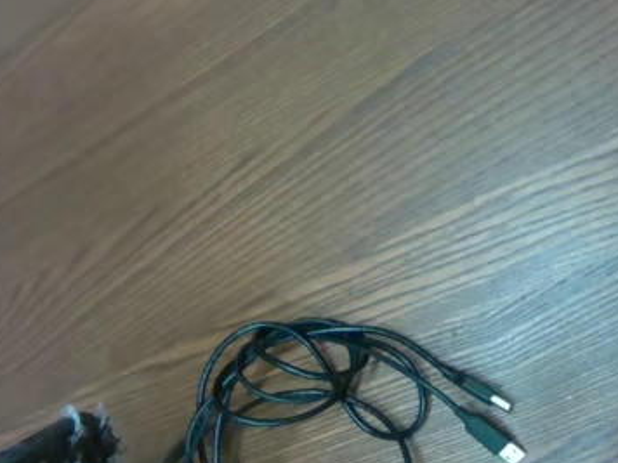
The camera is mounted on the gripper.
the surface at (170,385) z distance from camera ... 18.2 in.
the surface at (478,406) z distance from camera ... 13.7 in.
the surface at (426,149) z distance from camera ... 15.7 in.
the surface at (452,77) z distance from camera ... 15.8 in.
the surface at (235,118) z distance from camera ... 19.1 in.
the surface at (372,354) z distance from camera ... 15.1 in.
